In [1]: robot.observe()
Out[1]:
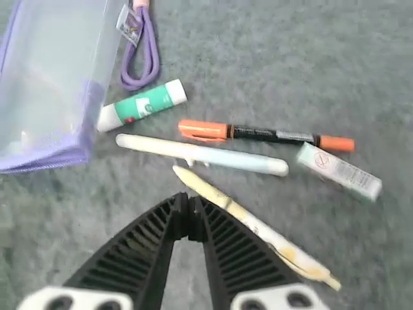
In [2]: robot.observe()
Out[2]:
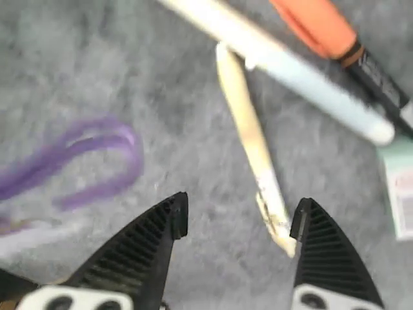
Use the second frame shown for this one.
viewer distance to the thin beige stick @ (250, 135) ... 15.9 centimetres.
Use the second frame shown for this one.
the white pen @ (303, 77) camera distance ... 13.6 centimetres.
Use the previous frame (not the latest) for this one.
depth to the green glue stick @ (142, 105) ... 24.5 centimetres.
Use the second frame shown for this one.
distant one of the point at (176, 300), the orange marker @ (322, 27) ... The point at (176, 300).
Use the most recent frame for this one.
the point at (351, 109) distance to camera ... 14.3 centimetres.
